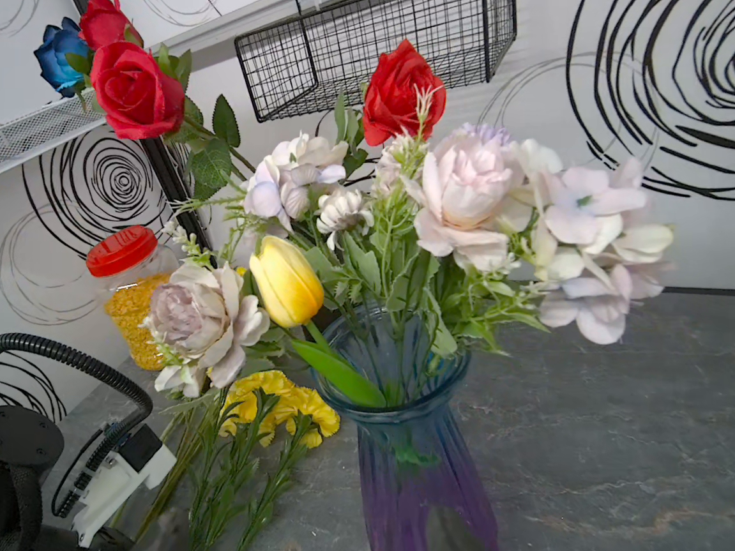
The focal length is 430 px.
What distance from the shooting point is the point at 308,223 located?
27.7 cm

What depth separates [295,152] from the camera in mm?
275

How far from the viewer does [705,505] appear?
38.0 cm

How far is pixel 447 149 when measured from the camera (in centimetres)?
22.2

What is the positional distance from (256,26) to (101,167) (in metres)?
0.396

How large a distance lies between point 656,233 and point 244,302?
0.624ft

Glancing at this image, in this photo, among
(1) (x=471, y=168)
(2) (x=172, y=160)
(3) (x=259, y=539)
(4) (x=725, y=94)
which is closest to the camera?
(1) (x=471, y=168)

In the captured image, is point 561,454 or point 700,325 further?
point 700,325

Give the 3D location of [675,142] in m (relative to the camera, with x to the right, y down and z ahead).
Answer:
(0.341, -0.140, 0.541)

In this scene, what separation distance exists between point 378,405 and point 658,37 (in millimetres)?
483

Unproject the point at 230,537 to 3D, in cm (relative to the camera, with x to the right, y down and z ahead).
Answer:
(-14.3, 25.4, 42.3)

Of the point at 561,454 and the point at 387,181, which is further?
the point at 561,454

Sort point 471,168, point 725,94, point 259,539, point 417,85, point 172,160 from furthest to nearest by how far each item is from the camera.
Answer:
point 172,160 → point 725,94 → point 259,539 → point 417,85 → point 471,168

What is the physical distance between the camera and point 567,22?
51.8cm

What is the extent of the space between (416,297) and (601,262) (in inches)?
3.55

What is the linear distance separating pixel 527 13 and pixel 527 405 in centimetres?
41.2

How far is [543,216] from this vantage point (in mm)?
200

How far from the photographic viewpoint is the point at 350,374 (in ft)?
0.829

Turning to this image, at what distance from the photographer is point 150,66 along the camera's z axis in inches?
10.41

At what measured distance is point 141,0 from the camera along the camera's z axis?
0.699 metres

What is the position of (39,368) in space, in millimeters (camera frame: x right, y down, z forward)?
(-560, 149, 656)

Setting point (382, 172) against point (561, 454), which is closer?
point (382, 172)

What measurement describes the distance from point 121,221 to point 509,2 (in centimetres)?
72.2
